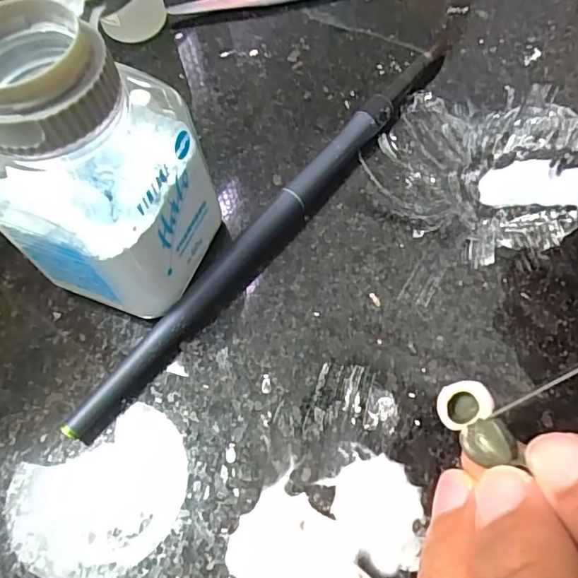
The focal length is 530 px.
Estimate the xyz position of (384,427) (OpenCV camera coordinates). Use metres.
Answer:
(0.023, 0.033, 0.127)

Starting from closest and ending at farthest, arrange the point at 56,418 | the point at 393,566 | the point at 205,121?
the point at 393,566
the point at 56,418
the point at 205,121

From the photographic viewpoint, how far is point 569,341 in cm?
13.3

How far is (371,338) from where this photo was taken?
0.452 feet

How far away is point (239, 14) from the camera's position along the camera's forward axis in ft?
0.654

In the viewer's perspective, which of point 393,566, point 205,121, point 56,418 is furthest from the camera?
point 205,121

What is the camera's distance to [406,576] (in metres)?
0.113

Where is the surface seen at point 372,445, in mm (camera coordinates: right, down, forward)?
(20, 37, 126)

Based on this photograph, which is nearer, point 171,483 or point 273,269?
point 171,483

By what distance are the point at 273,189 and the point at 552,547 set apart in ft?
0.384

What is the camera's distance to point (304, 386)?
13.3 cm

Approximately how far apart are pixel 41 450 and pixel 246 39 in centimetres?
15.2

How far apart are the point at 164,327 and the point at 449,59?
0.132 meters

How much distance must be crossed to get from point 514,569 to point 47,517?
10.1 centimetres

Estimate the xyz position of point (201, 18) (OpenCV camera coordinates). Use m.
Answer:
(-0.033, -0.102, 0.200)

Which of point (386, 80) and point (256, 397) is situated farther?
point (386, 80)

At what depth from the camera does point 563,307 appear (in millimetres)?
138

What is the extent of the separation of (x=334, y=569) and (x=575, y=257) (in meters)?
0.101

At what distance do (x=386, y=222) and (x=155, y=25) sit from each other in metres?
0.120

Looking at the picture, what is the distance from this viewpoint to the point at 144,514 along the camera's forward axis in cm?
12.3

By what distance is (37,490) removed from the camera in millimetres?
127

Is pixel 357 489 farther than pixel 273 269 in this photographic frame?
No

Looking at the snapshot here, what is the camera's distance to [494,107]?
17.1cm
